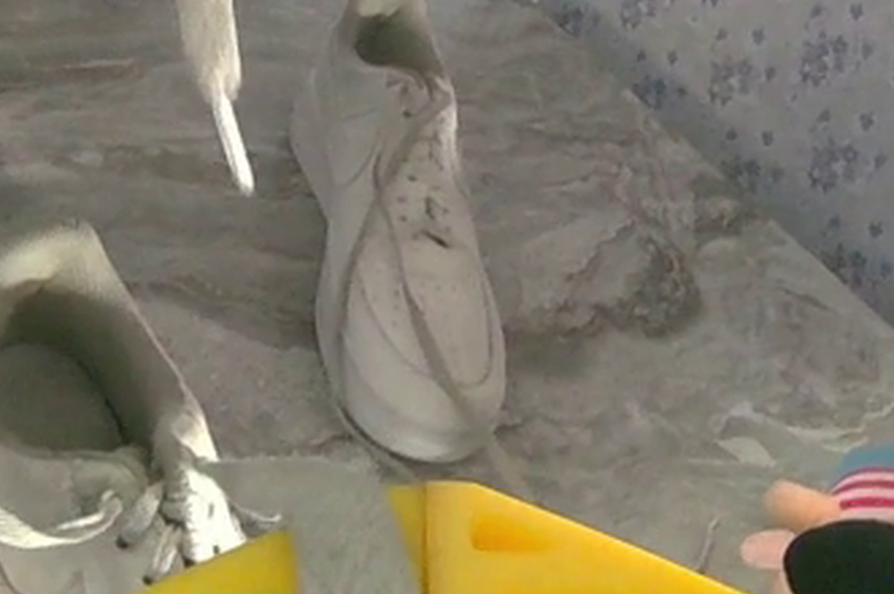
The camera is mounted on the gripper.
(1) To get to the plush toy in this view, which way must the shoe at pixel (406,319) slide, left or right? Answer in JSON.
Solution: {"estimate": "right"}
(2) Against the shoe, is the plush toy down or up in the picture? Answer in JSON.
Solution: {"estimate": "down"}
